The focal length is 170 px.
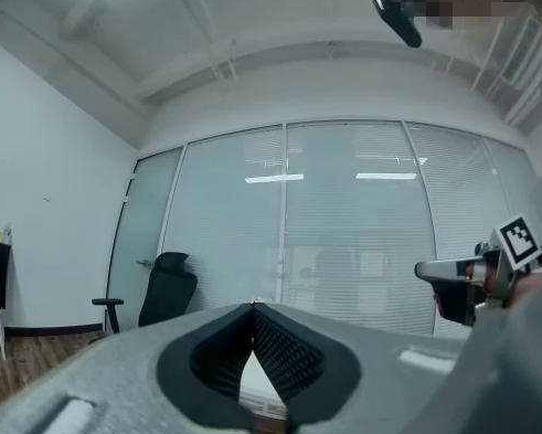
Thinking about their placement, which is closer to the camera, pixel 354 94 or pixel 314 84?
pixel 354 94

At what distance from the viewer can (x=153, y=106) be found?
6.857ft

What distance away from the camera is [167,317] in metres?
0.930

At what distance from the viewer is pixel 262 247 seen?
116.9 centimetres

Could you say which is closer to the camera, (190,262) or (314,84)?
(190,262)

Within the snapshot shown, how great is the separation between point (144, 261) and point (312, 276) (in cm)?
149.3

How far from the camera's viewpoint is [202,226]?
1.311 m

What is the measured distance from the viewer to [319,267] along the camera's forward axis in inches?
41.41

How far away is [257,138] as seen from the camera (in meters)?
1.473

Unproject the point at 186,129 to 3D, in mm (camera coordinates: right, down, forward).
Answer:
(-996, -1067, 1731)

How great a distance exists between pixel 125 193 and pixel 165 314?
5.563ft

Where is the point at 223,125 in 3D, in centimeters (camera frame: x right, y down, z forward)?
(-48.3, -97.9, 160.3)

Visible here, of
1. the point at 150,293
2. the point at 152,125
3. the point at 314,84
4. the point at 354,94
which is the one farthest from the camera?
the point at 152,125

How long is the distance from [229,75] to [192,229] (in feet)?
7.006

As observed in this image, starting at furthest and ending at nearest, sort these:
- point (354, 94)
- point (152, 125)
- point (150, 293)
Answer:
point (152, 125), point (354, 94), point (150, 293)

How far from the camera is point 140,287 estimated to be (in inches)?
49.54

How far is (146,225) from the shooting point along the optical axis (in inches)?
57.14

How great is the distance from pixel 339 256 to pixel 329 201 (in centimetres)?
38.9

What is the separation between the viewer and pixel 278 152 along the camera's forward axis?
1377 millimetres

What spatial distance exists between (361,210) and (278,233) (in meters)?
0.604

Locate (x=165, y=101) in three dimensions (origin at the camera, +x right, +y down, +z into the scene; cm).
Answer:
(-166.7, -193.2, 209.9)

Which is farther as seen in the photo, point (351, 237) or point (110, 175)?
point (110, 175)

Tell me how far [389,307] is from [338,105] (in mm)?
1713
